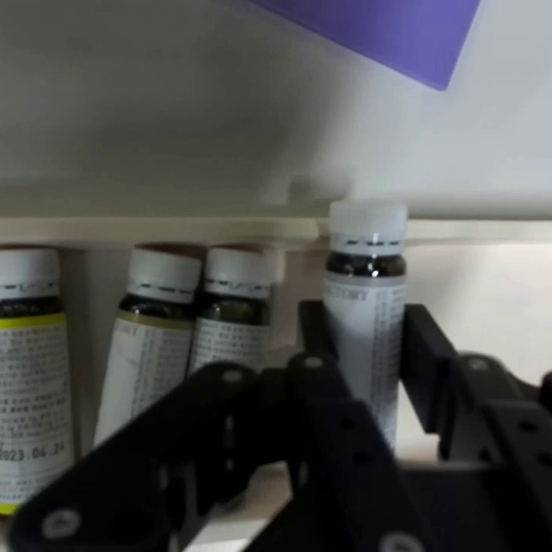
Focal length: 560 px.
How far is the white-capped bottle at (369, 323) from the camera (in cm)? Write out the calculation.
True size: about 2.0 cm
Edge pixels: (328, 321), (401, 326)
Size in pixels = sqrt((401 - 328)^2 + (326 - 321)^2) = 73 px
Depth = focal length * true size / size in pixels = 560 * 2.0 / 73 = 15.3 cm
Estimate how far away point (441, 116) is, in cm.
20.6
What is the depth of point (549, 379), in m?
0.12
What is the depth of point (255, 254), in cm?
17.2
